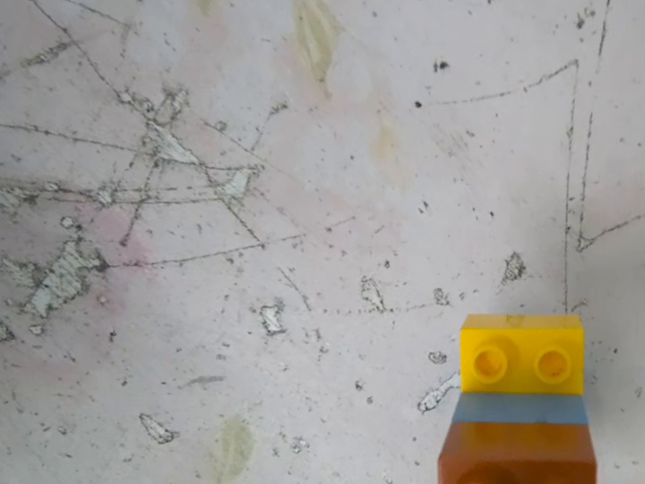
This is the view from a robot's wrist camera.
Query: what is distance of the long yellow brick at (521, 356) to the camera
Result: 14.4 cm
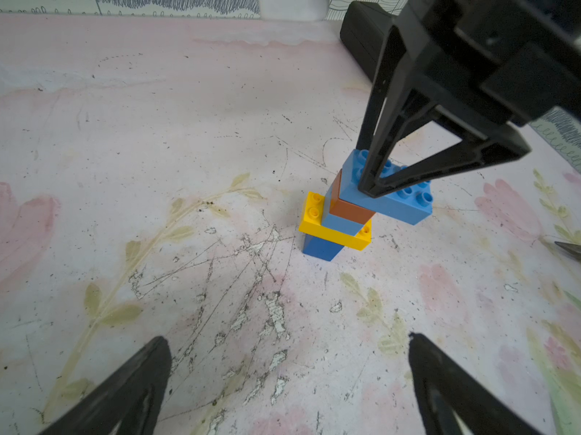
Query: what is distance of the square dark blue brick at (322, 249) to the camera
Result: 24.5 cm
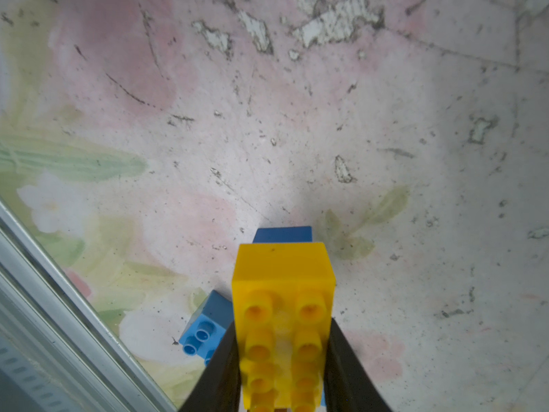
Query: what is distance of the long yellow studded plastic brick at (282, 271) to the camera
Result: 7.5 cm
